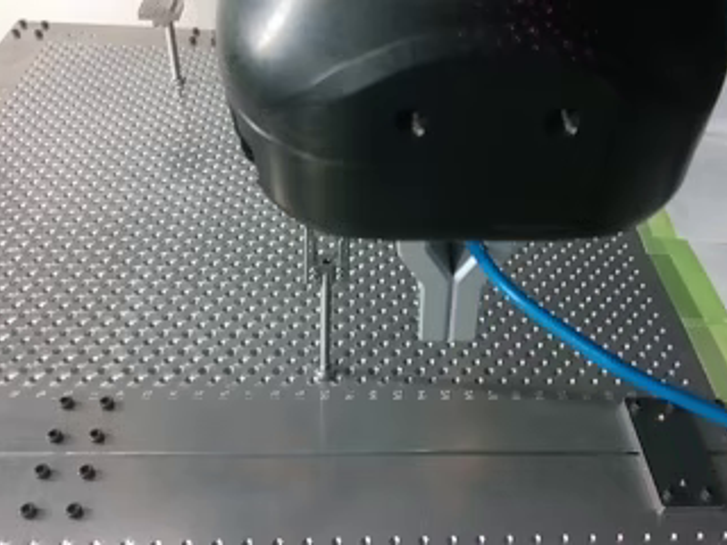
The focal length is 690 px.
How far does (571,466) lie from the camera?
0.520 meters

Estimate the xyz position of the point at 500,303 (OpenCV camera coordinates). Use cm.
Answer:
(13.0, 2.9, 64.8)

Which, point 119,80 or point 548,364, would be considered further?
point 119,80

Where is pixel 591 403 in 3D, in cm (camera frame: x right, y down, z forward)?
(19.0, 10.9, 56.5)

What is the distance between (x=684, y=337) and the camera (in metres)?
0.626

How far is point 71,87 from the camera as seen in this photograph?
2.954 feet

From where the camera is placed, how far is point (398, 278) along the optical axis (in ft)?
2.192

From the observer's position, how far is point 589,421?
55.2 cm

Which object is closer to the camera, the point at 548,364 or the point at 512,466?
the point at 512,466

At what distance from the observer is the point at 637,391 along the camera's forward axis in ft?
1.892

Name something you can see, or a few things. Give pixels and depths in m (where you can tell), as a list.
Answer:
- thin post (323, 312): 0.528 m
- blue cable (589, 350)

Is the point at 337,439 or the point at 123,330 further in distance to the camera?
the point at 123,330

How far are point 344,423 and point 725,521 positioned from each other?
11.49 inches

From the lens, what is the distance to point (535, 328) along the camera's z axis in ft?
2.054

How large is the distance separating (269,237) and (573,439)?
1.155ft

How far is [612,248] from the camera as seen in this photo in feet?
2.346

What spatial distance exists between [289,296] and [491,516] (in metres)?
0.270

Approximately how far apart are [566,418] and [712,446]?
0.377 ft
